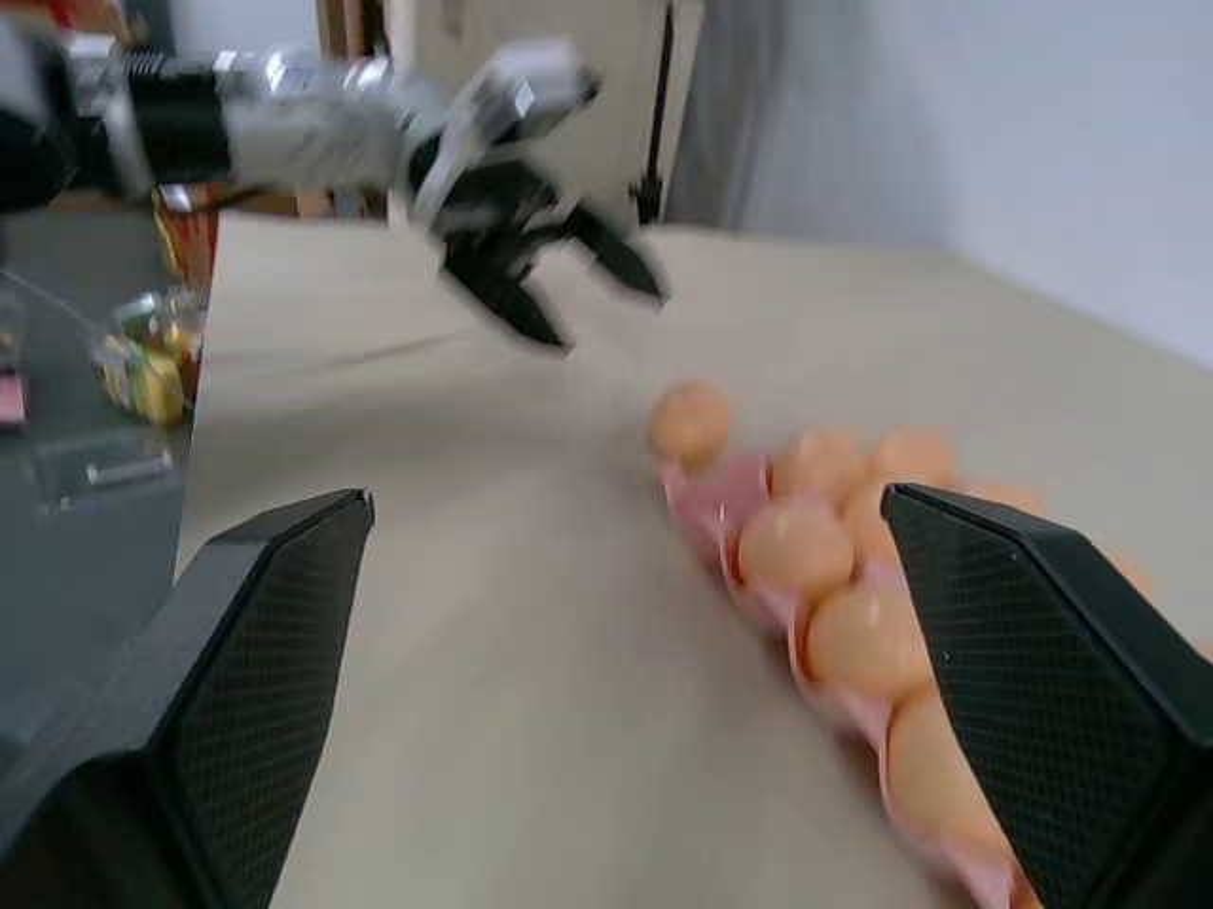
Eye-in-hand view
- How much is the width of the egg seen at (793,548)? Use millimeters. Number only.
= 40
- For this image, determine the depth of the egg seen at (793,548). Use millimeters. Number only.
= 264
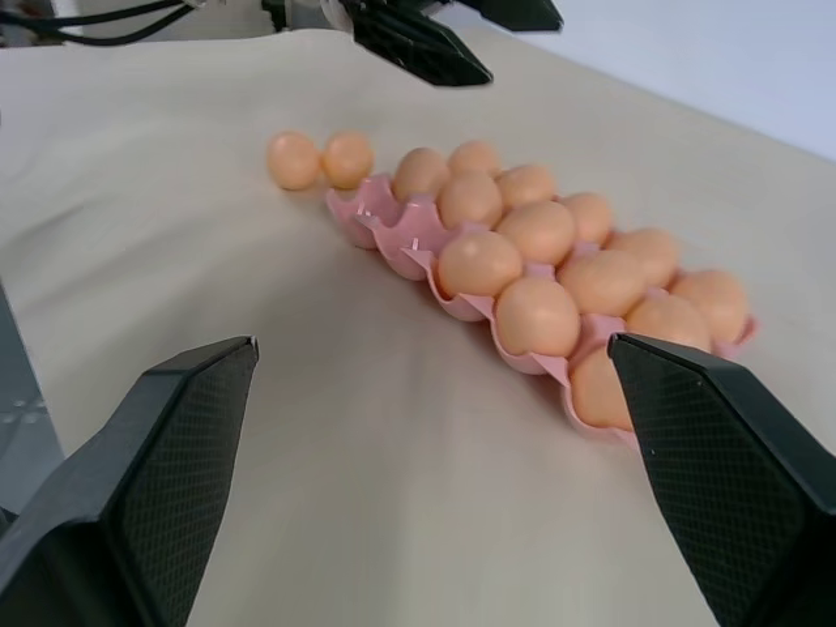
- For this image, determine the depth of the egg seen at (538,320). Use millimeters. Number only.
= 243
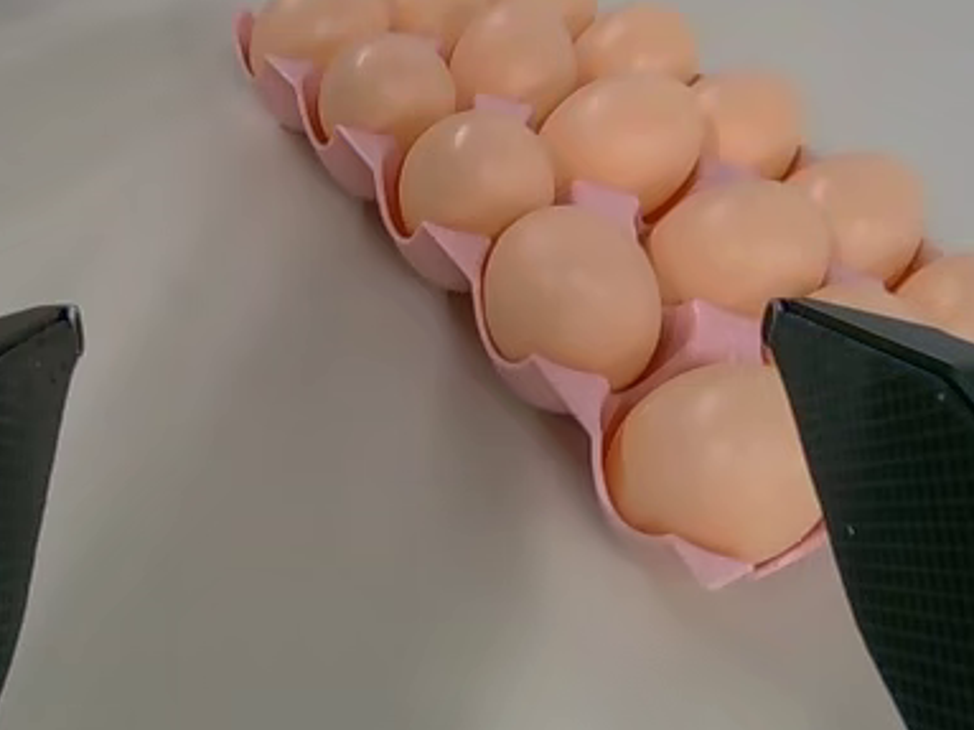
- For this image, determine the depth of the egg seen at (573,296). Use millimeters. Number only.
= 227
